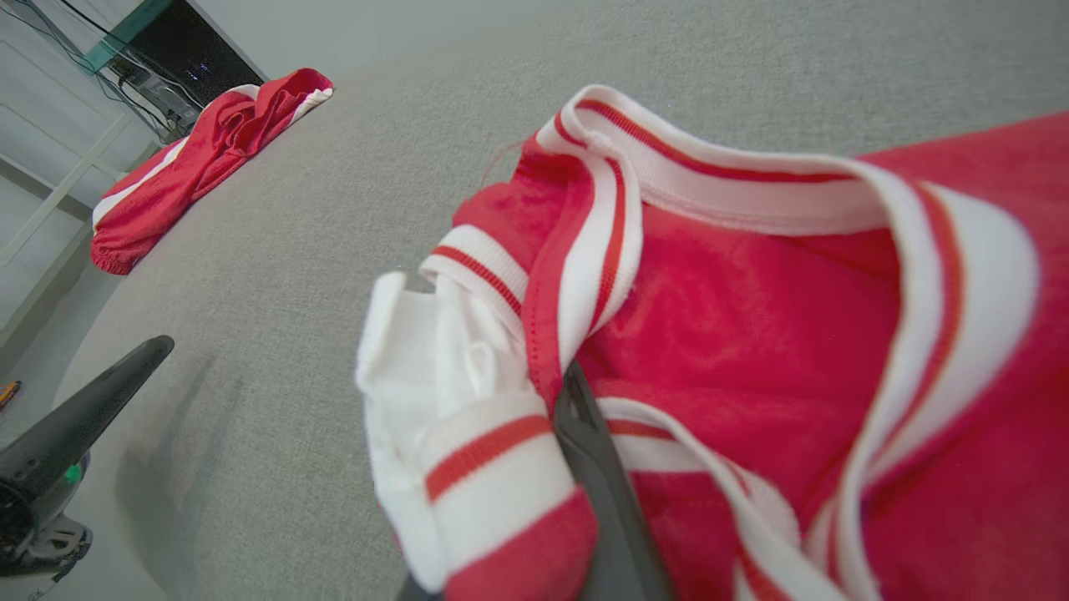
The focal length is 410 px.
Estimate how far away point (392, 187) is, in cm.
24.7
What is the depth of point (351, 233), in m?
0.239
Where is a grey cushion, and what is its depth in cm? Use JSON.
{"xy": [224, 502], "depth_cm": 18.3}
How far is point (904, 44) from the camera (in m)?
0.164
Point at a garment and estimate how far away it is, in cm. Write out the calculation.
Position in the image: (254, 111)
Endpoints: (91, 254), (304, 68)
Size in the image = √((304 − 91)² + (254 − 68)²) = 283 px
Physical size ≈ 29.4 cm
Depth = focal length × physical size ÷ size in the image = 410 × 29.4 ÷ 283 = 42.6 cm
